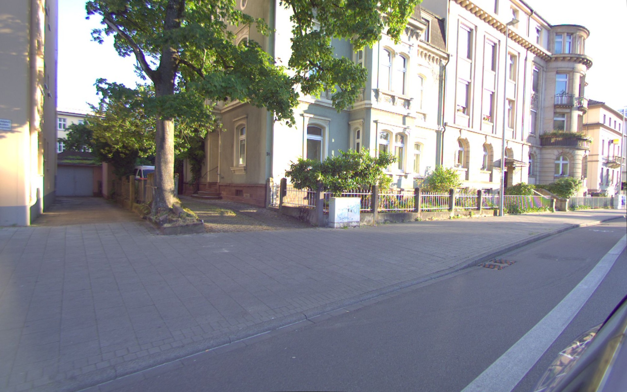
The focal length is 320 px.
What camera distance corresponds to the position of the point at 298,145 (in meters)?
14.3

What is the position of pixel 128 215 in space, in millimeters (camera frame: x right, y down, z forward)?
(-6078, 747, 10878)

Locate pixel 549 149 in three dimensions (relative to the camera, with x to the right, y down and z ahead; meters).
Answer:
(22.26, -3.79, 29.99)

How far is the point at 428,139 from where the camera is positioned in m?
19.9

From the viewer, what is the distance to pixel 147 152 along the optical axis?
38.8 feet

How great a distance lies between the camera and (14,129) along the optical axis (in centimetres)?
778

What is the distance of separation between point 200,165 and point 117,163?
470cm

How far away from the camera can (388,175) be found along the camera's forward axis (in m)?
15.9

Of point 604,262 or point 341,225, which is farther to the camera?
point 341,225

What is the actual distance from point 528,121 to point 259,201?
2635cm

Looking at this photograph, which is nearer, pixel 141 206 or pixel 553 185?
pixel 141 206

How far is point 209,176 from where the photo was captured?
1919 centimetres

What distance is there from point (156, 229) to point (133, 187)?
7.80 metres

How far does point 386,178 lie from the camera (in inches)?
545

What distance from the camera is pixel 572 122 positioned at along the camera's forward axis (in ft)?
99.3

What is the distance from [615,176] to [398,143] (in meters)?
47.6

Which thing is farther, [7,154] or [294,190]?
[294,190]

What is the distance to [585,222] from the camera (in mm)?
15638

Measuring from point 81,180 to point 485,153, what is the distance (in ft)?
104

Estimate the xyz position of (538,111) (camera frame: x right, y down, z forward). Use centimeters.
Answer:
(2115, -714, 2989)

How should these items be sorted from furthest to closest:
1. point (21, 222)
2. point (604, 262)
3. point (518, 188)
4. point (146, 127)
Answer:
point (518, 188) > point (146, 127) > point (21, 222) > point (604, 262)

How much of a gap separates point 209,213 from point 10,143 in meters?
5.42

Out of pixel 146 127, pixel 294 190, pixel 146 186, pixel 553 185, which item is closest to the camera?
pixel 146 186
